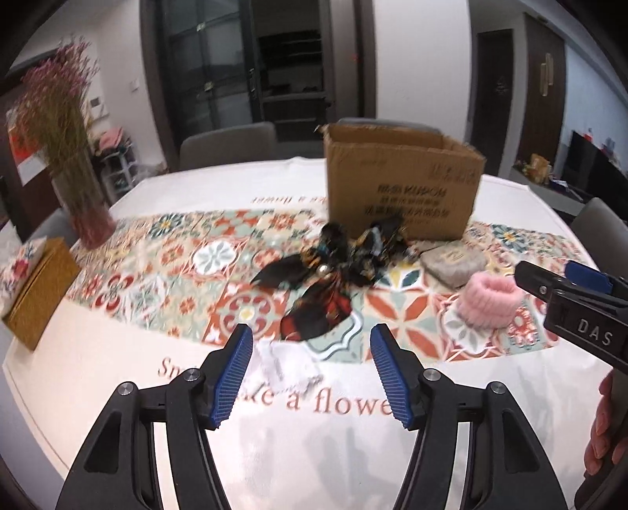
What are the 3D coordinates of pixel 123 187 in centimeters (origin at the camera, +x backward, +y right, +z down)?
(-144.9, -154.1, -65.1)

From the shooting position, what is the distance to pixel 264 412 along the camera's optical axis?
0.646ft

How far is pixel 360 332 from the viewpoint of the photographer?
0.837ft

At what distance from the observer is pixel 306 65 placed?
8.401 feet

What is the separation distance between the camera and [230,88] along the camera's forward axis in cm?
122.7

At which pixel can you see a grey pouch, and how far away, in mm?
(453, 263), 293 mm

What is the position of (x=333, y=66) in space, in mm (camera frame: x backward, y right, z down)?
(-1176, 144, -1312)

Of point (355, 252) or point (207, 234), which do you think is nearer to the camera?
point (355, 252)

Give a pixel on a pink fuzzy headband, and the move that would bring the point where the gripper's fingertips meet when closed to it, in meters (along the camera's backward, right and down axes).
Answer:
(491, 300), offset (-0.082, 0.201, 0.003)

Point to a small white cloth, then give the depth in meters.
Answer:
(283,363), 0.225 meters

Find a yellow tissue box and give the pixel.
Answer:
(35, 283)

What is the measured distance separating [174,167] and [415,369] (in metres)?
2.085

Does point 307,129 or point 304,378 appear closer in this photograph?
point 304,378

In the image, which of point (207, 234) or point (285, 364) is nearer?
point (285, 364)

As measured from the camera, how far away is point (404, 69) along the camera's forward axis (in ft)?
3.108

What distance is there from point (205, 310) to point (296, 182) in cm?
37.6

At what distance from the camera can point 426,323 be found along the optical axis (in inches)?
10.04

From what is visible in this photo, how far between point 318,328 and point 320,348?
0.079 feet

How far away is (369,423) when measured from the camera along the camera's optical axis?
0.183 metres

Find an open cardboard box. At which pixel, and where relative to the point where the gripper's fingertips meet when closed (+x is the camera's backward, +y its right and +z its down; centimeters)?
(400, 188), offset (-16.9, 12.1, -14.0)

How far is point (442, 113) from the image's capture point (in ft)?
3.536

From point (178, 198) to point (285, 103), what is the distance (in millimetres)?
3030

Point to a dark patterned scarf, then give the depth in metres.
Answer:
(326, 283), 0.285 metres
